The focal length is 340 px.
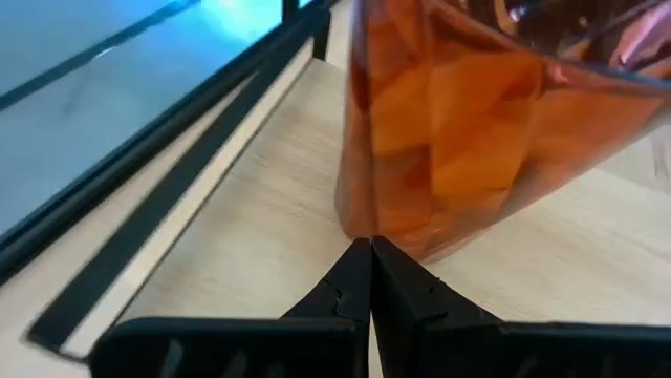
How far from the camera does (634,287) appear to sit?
6.67 inches

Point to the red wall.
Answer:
[460,137]

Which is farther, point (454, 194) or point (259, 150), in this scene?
point (259, 150)

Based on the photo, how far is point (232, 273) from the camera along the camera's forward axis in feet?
0.447

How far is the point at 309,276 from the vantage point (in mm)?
142

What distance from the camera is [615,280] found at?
0.169 m

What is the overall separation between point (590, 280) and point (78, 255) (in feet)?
1.119

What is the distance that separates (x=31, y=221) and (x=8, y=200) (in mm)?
985

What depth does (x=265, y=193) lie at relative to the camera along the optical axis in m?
0.159

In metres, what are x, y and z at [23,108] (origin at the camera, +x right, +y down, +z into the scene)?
(-1.042, -0.278, 1.112)

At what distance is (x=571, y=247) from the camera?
176 millimetres

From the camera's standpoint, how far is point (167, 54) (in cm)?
138.0

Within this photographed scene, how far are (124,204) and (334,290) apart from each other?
292mm

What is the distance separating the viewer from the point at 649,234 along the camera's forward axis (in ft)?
0.627

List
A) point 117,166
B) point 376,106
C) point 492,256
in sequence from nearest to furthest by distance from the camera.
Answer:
1. point 376,106
2. point 492,256
3. point 117,166

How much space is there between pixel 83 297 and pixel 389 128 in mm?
98

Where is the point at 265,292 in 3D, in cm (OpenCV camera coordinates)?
(-2.9, 4.0, 13.5)

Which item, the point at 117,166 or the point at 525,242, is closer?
the point at 525,242
